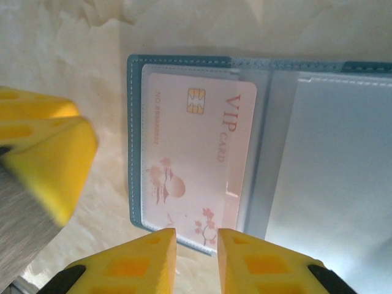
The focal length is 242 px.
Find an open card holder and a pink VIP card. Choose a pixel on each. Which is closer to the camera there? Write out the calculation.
Open card holder: pixel (135, 147), depth ≈ 14.8 cm
Pink VIP card: pixel (199, 147), depth ≈ 12.6 cm
Compare the depths: 12.6 < 14.8
Closer to the camera: pink VIP card
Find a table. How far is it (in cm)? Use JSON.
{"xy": [74, 49], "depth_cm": 15.6}
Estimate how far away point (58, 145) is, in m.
0.084
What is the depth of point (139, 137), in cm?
14.4
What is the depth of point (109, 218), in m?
0.175
